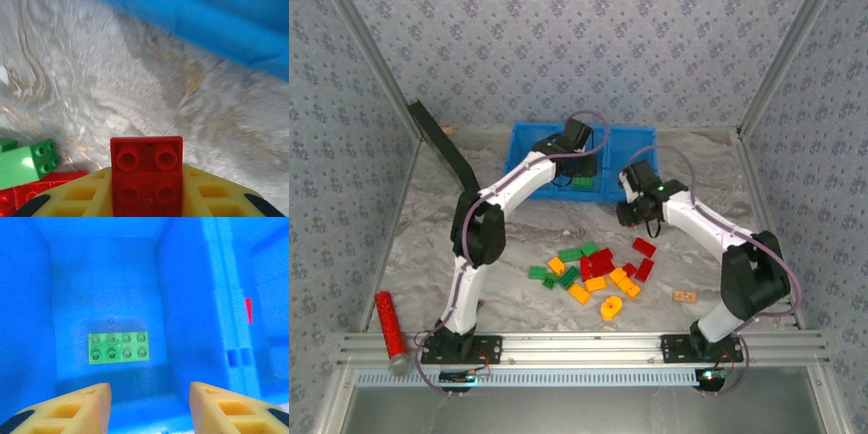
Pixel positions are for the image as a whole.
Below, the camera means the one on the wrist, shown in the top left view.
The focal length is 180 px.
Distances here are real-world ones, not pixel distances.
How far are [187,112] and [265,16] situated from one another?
10.4 cm

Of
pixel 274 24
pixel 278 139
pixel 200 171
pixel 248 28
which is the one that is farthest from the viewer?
pixel 278 139

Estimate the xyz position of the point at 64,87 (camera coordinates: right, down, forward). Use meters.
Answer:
(-0.083, -0.021, 0.180)

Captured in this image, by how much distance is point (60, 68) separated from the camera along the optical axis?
0.179 meters

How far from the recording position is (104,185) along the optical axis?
2.81 inches

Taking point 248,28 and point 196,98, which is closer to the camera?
point 248,28

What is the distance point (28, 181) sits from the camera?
153 millimetres

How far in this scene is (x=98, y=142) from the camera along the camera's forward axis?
0.180 m

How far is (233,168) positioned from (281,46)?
11.7 cm

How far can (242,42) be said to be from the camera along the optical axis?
0.118 metres

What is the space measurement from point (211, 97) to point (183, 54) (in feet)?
0.164

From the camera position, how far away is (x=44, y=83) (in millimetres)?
181

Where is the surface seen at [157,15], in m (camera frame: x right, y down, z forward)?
(0.009, -0.069, 0.130)

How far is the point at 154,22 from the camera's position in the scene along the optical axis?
148 millimetres

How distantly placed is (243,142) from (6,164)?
0.220 meters

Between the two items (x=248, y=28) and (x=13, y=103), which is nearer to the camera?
(x=248, y=28)

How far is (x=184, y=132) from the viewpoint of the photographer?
0.573ft
